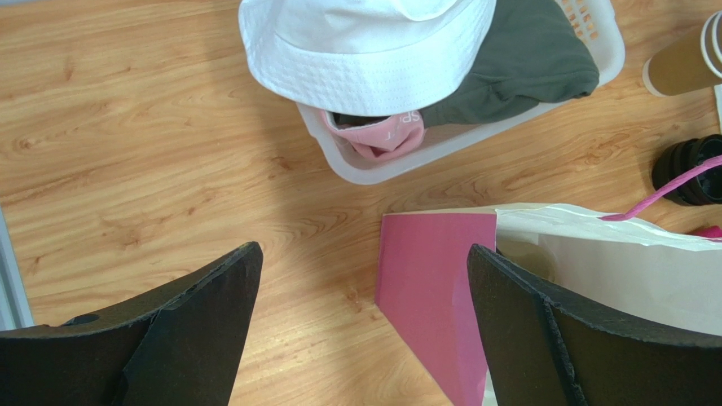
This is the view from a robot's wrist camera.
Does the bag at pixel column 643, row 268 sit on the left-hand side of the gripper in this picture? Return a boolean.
false
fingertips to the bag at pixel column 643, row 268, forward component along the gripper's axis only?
8.2 centimeters
